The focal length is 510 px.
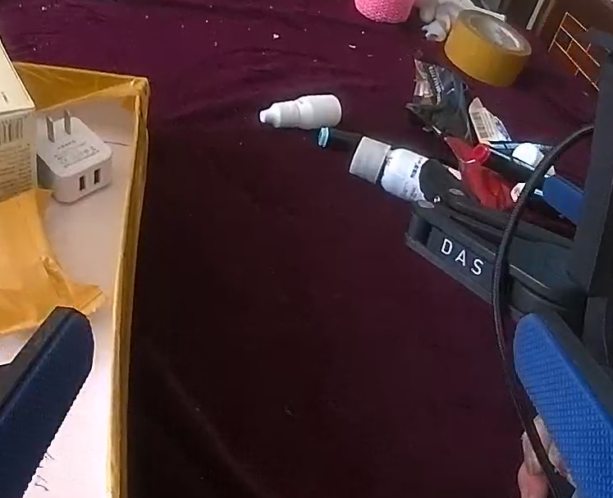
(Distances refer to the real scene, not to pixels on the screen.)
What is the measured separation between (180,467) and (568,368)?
6.41 inches

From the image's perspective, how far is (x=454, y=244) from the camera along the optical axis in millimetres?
189

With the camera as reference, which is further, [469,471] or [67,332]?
[469,471]

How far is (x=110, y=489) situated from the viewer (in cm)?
14.5

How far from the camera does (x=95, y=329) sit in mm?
221

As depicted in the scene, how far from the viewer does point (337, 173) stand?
35.9cm

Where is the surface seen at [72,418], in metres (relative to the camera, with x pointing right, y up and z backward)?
(-0.098, -0.076, -0.190)

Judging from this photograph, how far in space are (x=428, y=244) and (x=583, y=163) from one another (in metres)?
0.392

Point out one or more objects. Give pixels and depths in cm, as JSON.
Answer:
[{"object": "tray", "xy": [125, 272], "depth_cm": 21.1}]

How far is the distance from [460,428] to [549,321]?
6.51 inches

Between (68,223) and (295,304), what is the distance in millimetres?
132

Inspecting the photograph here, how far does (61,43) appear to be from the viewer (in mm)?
380

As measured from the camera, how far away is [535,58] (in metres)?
0.656

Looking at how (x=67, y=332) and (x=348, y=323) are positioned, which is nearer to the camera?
(x=67, y=332)

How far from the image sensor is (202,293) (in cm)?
25.9

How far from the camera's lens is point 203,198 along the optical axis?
305 mm

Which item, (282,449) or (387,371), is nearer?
(282,449)

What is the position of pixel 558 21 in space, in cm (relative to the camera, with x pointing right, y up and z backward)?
(79.6, 67.7, -131.0)
